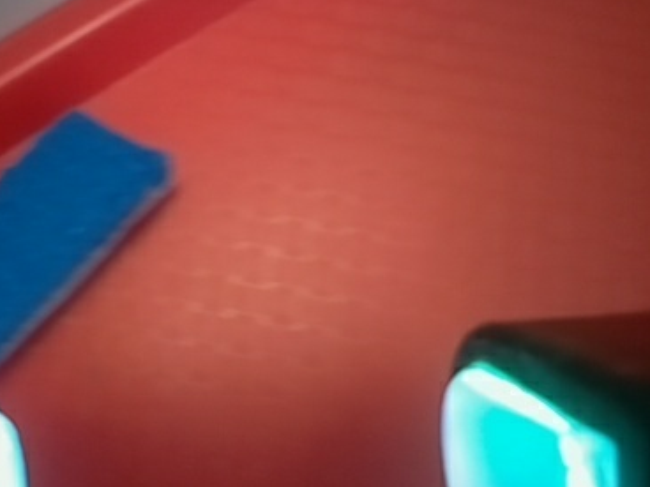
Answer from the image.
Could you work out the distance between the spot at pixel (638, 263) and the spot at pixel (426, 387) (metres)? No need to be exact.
0.06
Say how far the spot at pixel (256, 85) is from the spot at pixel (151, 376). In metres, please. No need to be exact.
0.08
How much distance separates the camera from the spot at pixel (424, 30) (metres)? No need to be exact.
0.15
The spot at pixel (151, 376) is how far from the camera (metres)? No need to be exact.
0.13
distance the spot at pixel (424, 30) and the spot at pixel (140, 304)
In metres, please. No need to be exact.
0.10
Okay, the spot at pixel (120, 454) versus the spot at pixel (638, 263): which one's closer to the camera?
spot at pixel (120, 454)
